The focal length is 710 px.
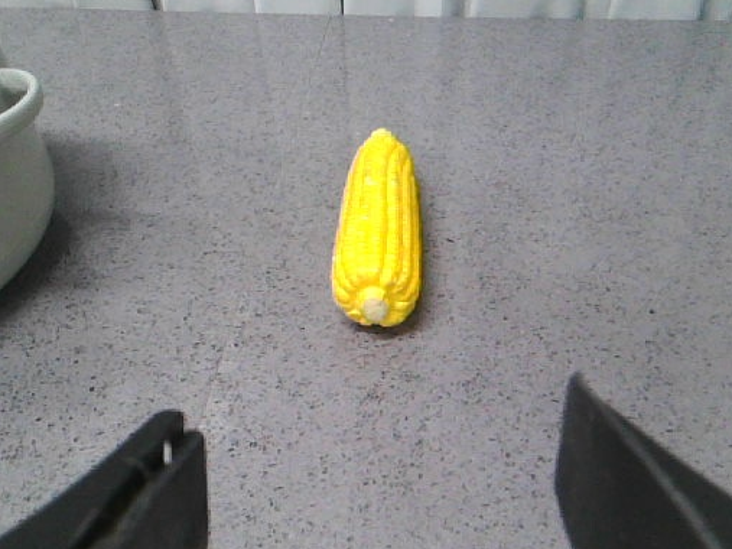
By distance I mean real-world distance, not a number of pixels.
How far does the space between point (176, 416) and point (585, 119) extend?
1.704 ft

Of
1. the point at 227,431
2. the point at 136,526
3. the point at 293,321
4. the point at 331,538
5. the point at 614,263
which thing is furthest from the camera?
the point at 614,263

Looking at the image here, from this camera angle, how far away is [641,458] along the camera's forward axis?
9.1 centimetres

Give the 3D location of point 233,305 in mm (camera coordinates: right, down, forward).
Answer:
(-77, 18, 414)

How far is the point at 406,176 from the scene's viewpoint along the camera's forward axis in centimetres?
44.2

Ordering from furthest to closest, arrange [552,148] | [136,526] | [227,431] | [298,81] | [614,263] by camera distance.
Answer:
1. [298,81]
2. [552,148]
3. [614,263]
4. [227,431]
5. [136,526]

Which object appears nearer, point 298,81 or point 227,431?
point 227,431

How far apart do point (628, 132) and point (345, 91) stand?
0.762 ft

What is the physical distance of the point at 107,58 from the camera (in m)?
0.658

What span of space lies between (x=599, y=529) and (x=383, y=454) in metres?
0.245

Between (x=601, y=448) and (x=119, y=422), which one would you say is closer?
(x=601, y=448)

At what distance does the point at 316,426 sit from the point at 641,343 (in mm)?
181

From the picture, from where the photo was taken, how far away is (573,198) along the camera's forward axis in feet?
1.597

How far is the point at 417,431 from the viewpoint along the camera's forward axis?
1.140 ft

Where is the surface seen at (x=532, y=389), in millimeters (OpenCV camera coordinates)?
(85, 59, 366)

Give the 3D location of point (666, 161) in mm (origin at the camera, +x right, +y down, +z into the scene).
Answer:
(218, -82, 518)

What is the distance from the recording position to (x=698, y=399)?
36.0 centimetres

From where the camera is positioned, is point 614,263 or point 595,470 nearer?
point 595,470

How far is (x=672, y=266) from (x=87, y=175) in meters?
0.402

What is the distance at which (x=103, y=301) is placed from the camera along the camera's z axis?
41.9 cm

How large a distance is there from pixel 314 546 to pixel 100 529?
0.792 ft

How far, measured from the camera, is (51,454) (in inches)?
13.46

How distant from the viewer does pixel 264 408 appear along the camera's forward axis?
1.179 ft
